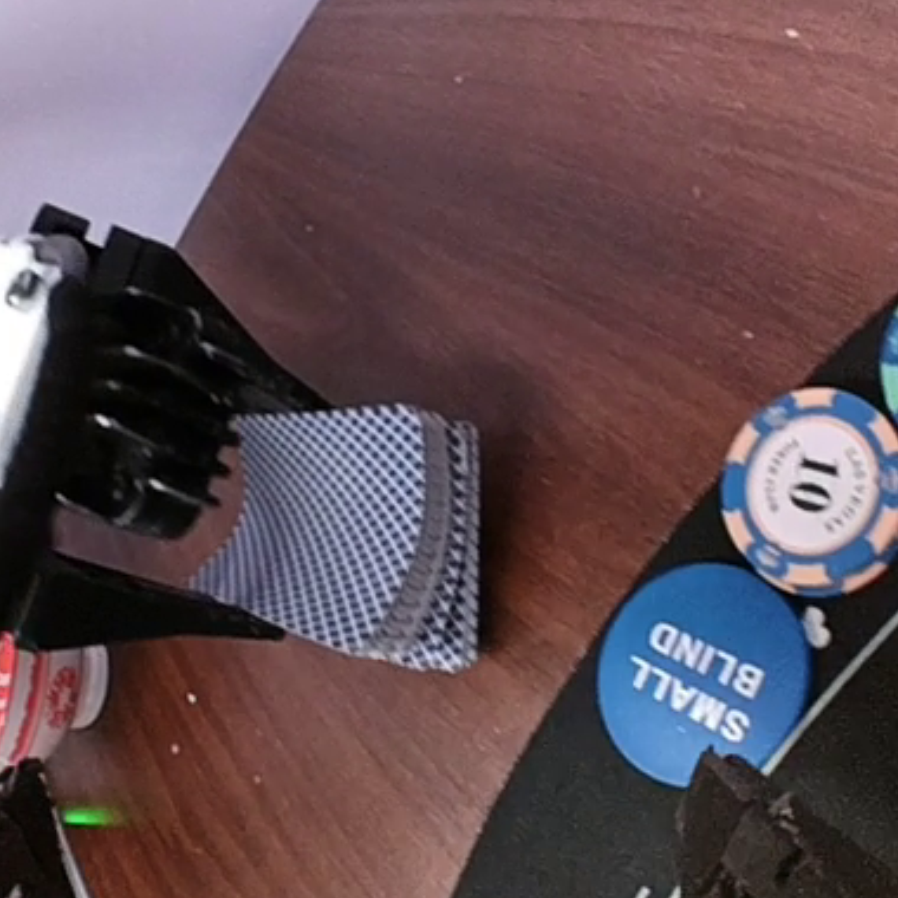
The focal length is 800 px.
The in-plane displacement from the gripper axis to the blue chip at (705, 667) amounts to 7.0 centimetres to the right and 2.7 centimetres down.
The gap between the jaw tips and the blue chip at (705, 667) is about 9.1 centimetres.
